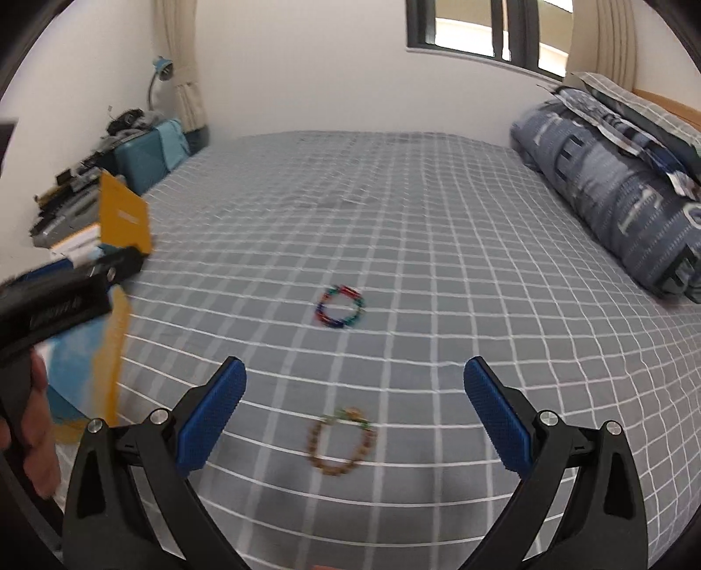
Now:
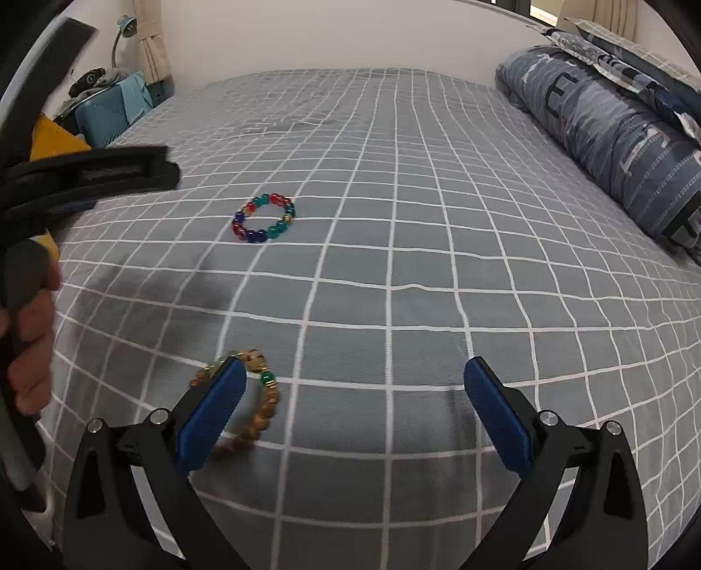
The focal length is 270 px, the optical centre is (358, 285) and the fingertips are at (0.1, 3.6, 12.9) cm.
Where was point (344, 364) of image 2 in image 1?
[411, 414]
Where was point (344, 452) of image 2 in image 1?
[413, 464]
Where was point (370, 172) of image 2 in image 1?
[412, 264]
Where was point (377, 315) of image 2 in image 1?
[429, 384]
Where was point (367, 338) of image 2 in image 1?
[424, 398]
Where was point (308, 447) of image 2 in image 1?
[393, 463]
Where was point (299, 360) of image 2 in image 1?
[382, 413]
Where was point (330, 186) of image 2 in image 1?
[384, 278]
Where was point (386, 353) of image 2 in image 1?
[436, 407]
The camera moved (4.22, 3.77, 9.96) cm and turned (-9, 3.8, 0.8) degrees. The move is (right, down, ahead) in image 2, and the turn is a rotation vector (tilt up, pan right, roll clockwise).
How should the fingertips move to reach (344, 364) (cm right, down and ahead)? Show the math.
Match in image 1: (411, 414)
Lens distortion: too large to triangulate
Estimated depth ≈ 14.4 cm
Right of the camera = (x - centre x) × depth / focal length = (344 - 358) × 14.4 / 270 = -0.7 cm
Down from the camera = (y - centre y) × depth / focal length = (364 - 285) × 14.4 / 270 = 4.2 cm
From the fingertips = (right, down, depth) - fingertips = (-0.7, 4.2, 14.4) - (0.1, 3.6, 12.9) = (-0.8, 0.6, 1.5) cm
Would closing now pinch that exact spot? maybe
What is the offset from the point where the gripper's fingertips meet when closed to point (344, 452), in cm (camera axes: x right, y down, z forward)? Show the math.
Match in image 1: (413, 464)
Lens distortion: too large to triangulate
Estimated depth ≈ 11.3 cm
Right of the camera ≈ -0.7 cm
Down from the camera ≈ 8.1 cm
From the fingertips = (right, down, depth) - fingertips = (-0.7, 8.1, 11.3) - (0.1, 3.6, 12.9) = (-0.8, 4.5, -1.6) cm
Would closing now pinch that exact spot? no
